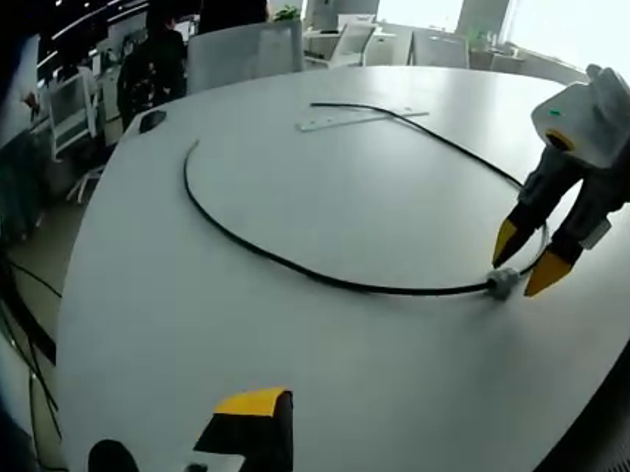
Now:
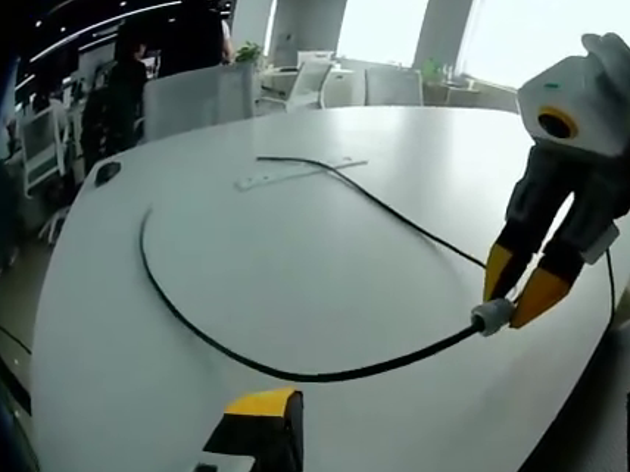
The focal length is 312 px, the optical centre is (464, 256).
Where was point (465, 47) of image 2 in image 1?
[510, 17]
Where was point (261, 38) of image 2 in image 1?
[298, 2]
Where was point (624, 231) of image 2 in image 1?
out of view
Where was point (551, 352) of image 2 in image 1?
[613, 295]
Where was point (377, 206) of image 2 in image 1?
[443, 152]
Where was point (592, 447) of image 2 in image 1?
out of view
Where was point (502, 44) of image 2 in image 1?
[548, 16]
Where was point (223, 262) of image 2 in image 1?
[290, 192]
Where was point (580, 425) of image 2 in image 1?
out of view
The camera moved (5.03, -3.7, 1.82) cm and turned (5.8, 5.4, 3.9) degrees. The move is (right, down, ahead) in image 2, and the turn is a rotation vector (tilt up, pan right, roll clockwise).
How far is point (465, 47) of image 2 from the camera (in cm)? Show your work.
In image 1: (510, 17)
Lens distortion: too large to triangulate
Estimated depth ≈ 272.9 cm
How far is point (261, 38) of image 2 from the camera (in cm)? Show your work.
In image 1: (298, 2)
Lens distortion: too large to triangulate
Estimated depth ≈ 416.5 cm
